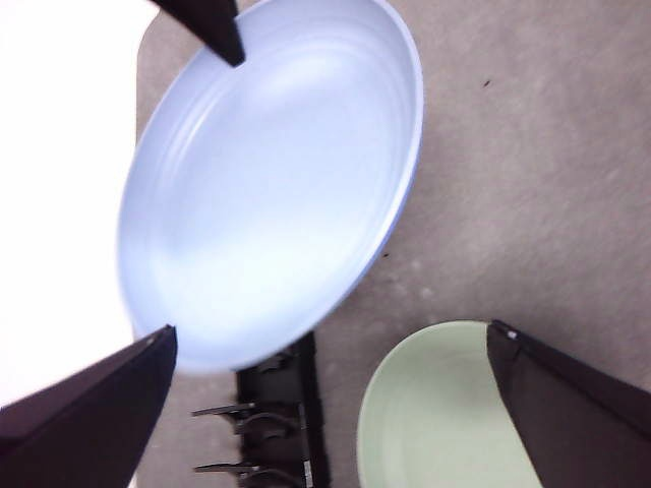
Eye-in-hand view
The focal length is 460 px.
Could you estimate how far the black rack is from the camera in inches?
17.6
Range to the surface at 538,246 in inches?
12.7
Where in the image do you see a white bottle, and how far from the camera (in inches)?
can't see any white bottle
what is distance of the green plate to the camera
Give it in inches.
14.2
Checking: how far is the surface at 115,395 from my camera right now in inches?
3.9
Locate the blue plate with one point.
263,184
